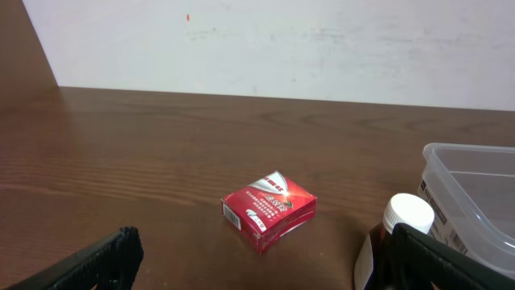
the small red box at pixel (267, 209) or the white cap closer to end-of-arm tool = white cap
lateral correction for the container at pixel (462, 222) = right
the container at pixel (462, 222) axial distance ahead of gripper (inches) = 4.0
